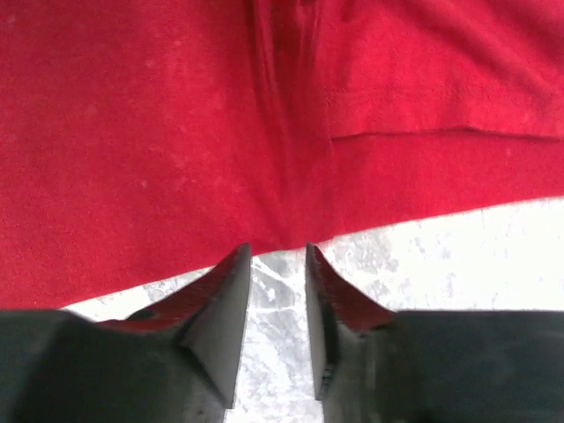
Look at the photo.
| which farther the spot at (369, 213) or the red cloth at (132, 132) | The spot at (369, 213) |
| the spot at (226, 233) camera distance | 8 inches |
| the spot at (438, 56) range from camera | 7 inches |
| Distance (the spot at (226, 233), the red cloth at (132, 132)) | 3 inches |
